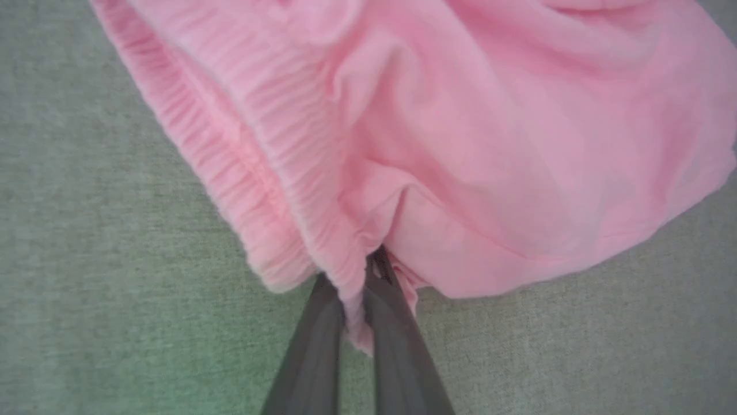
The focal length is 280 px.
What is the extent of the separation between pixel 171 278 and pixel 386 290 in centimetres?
6.8

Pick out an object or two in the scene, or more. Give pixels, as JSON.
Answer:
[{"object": "gathered waistband", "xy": [248, 173]}]

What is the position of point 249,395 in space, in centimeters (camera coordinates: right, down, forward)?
(-4.0, 5.9, 9.2)

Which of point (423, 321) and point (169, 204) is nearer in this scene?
point (169, 204)

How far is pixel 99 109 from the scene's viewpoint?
0.283ft

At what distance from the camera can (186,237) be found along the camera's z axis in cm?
9.0

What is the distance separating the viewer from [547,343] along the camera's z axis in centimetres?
13.0

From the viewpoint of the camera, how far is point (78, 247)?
3.20 inches

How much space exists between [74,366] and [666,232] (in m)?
0.28

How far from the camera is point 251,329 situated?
9.4cm

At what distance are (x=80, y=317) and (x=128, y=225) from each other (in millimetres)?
31

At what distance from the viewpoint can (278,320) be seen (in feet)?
0.32

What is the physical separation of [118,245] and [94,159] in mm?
28

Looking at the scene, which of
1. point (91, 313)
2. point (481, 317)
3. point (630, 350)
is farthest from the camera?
point (630, 350)

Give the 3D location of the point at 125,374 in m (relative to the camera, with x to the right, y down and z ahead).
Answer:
(-0.075, 0.047, 0.083)

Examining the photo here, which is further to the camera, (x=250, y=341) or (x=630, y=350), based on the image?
(x=630, y=350)

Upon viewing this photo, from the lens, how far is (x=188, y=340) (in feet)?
0.29

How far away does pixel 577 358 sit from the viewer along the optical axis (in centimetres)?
13.7
